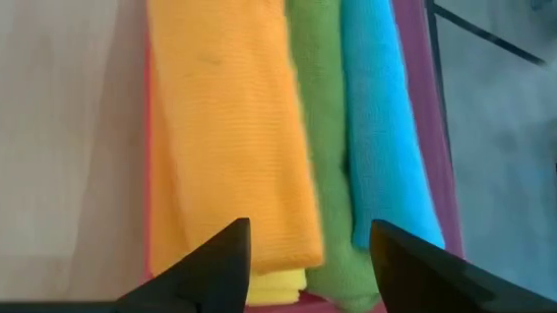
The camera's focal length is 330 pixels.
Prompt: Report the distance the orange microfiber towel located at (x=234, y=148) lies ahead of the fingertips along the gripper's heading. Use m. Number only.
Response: 0.039

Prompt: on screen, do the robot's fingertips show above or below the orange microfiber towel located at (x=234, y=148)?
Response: below

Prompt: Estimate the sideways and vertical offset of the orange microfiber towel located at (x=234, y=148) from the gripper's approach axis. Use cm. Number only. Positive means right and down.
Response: (-2.7, -2.1)

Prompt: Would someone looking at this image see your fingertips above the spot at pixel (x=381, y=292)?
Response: yes

